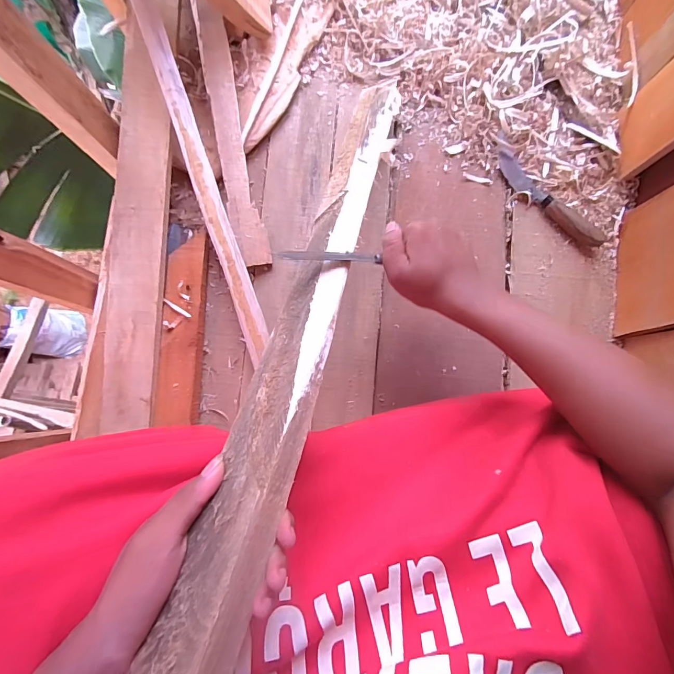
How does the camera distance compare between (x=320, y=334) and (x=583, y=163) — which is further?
(x=583, y=163)

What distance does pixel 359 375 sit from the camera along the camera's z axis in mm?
519

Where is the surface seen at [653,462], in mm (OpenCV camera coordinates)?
(245, 97, 277)

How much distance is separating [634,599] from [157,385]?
509 mm

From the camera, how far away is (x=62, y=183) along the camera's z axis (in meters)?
0.93

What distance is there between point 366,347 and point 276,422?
0.825 feet

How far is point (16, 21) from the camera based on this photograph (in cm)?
38.8

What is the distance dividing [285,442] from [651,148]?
0.58m

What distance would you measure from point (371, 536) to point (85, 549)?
21.0 centimetres

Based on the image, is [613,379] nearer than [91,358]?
Yes

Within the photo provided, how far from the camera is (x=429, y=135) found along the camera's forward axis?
563 mm

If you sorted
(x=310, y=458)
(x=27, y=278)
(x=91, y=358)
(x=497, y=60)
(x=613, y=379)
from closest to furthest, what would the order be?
(x=613, y=379) < (x=310, y=458) < (x=27, y=278) < (x=91, y=358) < (x=497, y=60)

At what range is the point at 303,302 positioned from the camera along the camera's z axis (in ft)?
1.16

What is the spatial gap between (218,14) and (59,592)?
65.9 cm

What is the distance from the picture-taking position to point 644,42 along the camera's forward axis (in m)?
0.50

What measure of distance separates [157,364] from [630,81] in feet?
2.49

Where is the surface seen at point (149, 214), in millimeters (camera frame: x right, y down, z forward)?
(-228, -152, 500)

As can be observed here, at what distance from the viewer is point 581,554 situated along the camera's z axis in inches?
11.19

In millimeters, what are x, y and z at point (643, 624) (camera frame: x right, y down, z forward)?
(221, 206, 258)

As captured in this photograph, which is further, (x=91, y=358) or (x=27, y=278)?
(x=91, y=358)

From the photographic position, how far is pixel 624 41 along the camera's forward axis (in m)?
0.54

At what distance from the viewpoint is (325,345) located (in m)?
0.33

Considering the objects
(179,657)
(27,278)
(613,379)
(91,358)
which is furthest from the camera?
(91,358)
